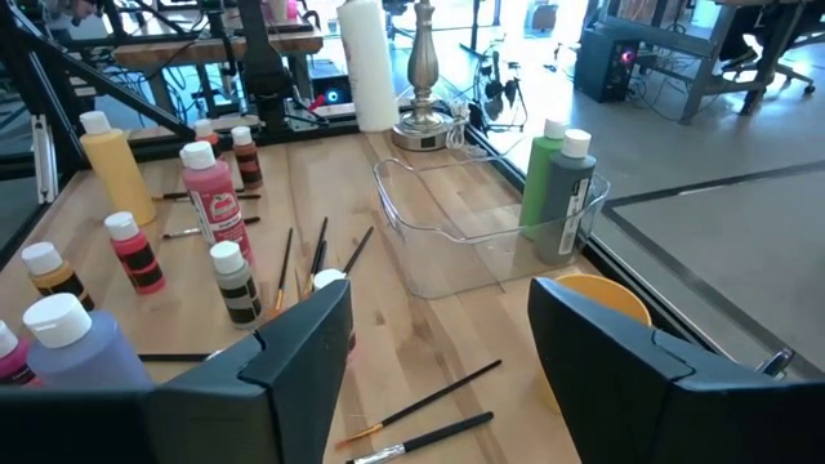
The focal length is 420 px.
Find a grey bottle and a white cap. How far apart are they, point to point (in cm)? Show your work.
Grey bottle: at (571, 168), depth ≈ 44.8 cm
White cap: at (56, 317), depth ≈ 24.7 cm
Gap across the image ≈ 40.1 cm
Depth gap = 44.8 − 24.7 = 20.1 cm
Straight-line distance = √(gap across the image² + depth gap²) = √(40.1² + 20.1²) = 44.9 cm
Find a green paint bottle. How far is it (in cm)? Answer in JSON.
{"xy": [548, 143], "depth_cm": 48.9}
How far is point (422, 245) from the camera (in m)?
0.458
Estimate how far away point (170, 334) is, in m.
0.444
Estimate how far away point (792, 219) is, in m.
2.039
